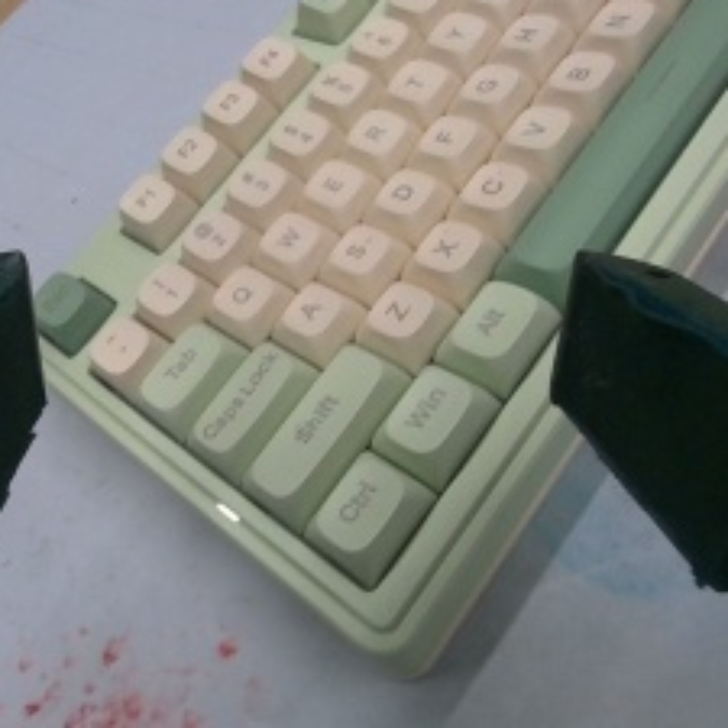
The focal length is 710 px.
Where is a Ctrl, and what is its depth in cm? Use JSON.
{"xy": [367, 519], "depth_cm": 13.6}
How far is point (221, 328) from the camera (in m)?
0.18
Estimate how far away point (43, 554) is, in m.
0.20
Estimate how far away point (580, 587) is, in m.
0.14
